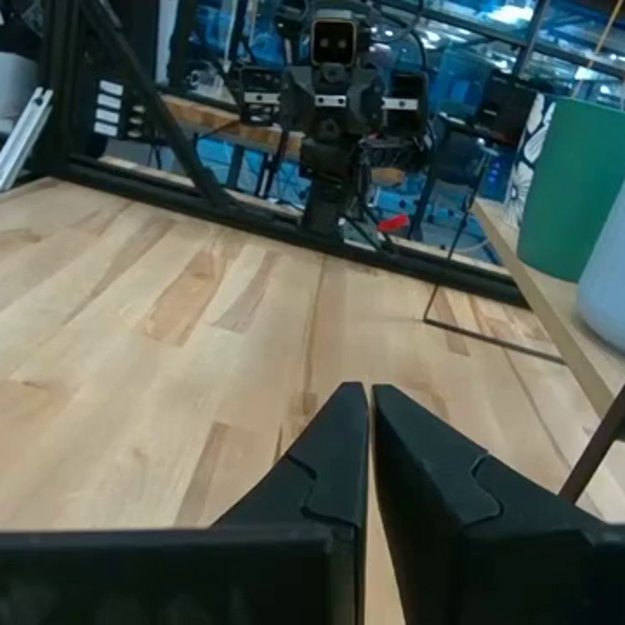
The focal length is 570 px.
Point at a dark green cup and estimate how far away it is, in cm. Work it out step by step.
Position in the image: (594, 136)
Opposite edges: (571, 279), (619, 109)
Span in the image = √((619 − 571)² + (279 − 109)²) = 177 px
True span ≈ 10.2 cm
Distance = focal length × true span ÷ span in the image = 570 × 10.2 ÷ 177 = 32.8 cm
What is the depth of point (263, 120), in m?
0.588
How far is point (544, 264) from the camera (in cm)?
36.0
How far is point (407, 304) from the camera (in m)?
0.665
